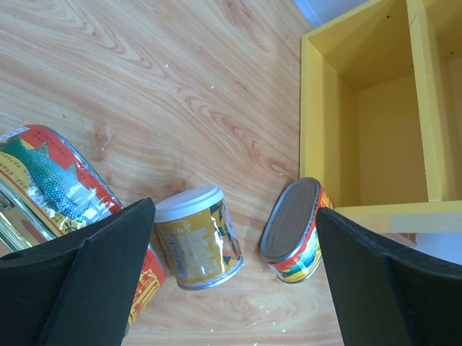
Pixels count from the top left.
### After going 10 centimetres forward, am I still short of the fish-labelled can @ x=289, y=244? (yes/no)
No.

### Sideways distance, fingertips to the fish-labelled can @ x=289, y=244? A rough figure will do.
Right: 6 centimetres.

